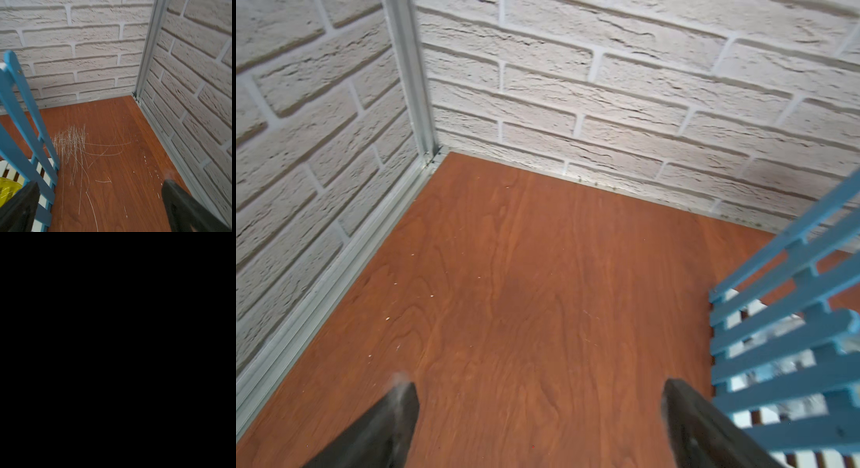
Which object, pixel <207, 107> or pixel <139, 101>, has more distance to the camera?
Pixel <139, 101>.
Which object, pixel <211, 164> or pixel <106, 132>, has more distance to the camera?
Pixel <106, 132>.
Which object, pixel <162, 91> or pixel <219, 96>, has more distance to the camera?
Pixel <162, 91>.
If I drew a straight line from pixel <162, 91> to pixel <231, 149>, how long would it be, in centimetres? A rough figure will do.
About 25 cm.
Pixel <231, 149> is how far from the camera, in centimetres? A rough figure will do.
About 30 cm.
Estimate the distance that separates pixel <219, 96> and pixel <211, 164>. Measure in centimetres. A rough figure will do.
About 15 cm.
